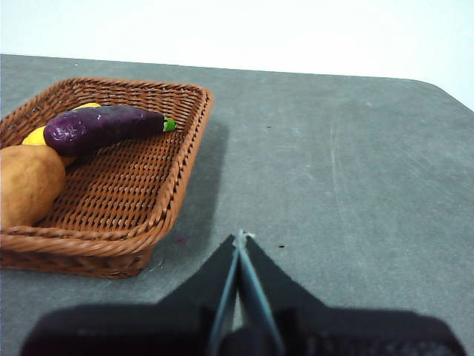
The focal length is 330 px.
Prompt: Determine the physical width of the eggplant. I need it in mm. Number only.
Response: 35

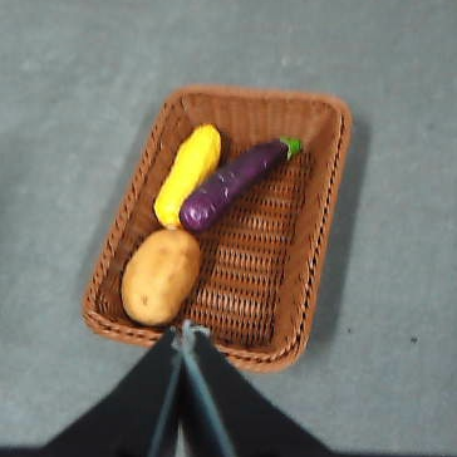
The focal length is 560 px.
Prompt: Determine the physical width of the tan potato. I need it in mm. Number only.
Response: 58

